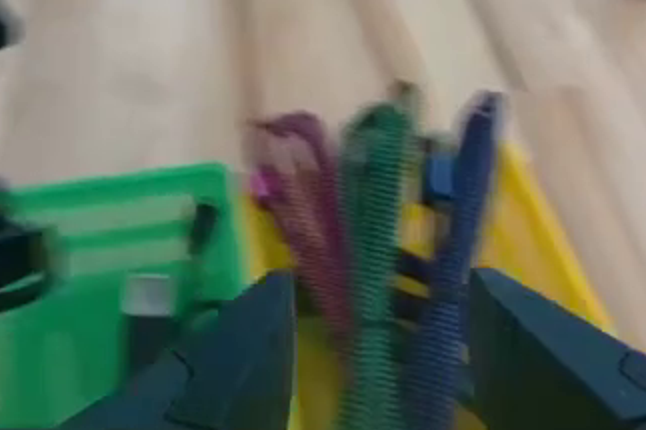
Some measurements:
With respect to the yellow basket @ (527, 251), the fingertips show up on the left side of the frame.
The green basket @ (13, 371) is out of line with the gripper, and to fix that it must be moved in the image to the right.
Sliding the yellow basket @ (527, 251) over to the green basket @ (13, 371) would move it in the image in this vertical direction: down.
